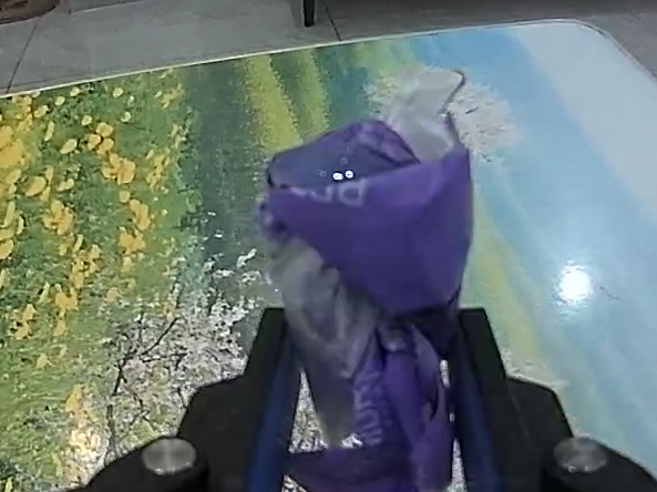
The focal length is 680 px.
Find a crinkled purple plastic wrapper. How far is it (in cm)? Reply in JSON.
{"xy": [363, 215], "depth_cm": 10.2}
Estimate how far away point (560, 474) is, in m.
0.07
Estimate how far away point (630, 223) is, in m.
0.38
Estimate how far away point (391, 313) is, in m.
0.10
